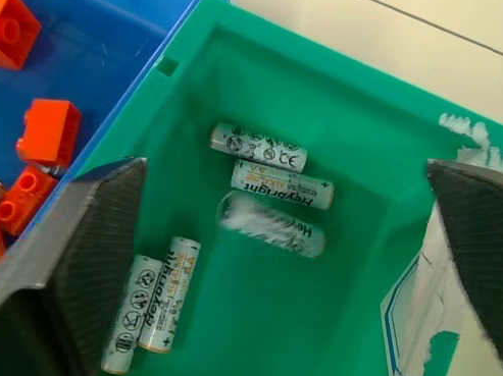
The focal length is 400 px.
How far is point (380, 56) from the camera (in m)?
0.242
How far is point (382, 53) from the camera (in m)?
0.243
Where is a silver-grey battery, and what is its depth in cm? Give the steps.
Location: (244, 215)
Edge pixels: (219, 205), (325, 243)
Span in the image = sqrt((325 - 219)^2 + (243 - 205)^2) = 113 px
Actual span: about 5.7 cm
Distance = focal length * actual span / span in the image = 400 * 5.7 / 113 = 20.2 cm
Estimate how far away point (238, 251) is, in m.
0.204
